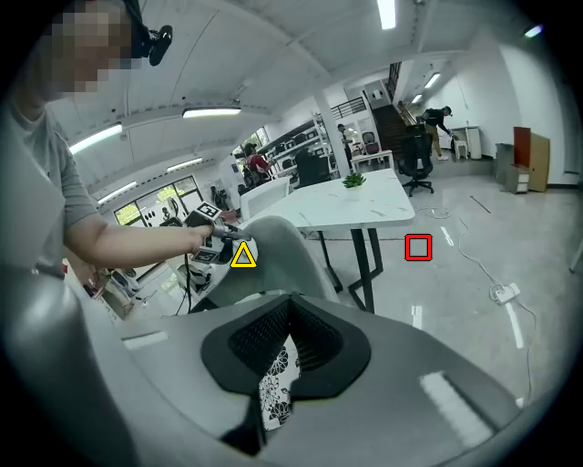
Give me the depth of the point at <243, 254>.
15 inches, roughly.

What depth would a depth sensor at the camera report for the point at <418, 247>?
About 39 inches from the camera.

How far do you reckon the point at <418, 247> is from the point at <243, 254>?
About 56 inches apart.

